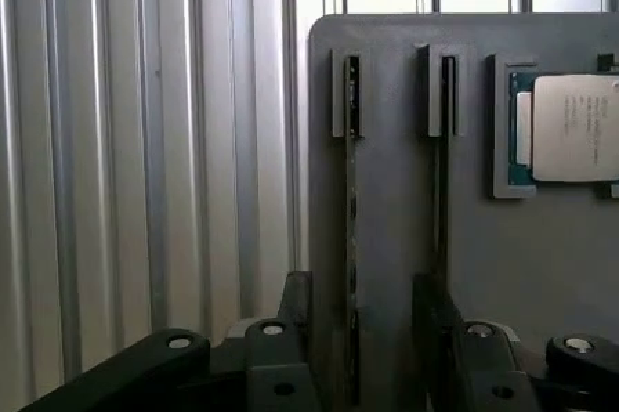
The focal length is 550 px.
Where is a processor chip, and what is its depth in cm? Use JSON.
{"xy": [579, 109], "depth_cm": 21.1}
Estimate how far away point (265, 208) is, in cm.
23.6
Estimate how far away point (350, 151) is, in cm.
20.8
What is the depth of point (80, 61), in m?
0.235
